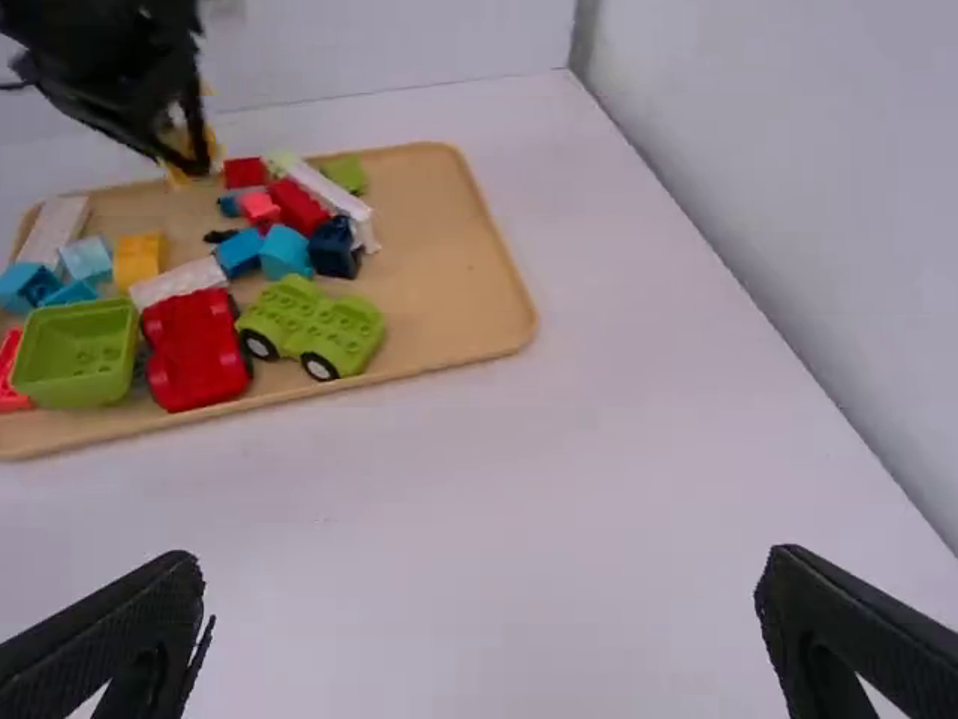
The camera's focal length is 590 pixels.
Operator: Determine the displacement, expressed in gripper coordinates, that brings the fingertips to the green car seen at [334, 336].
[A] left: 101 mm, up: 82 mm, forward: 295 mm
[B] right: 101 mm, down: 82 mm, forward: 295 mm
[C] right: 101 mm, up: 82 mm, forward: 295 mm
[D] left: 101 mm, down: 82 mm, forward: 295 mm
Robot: [D] left: 101 mm, down: 82 mm, forward: 295 mm
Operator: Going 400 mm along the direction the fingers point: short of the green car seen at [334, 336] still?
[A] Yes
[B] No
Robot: [B] No
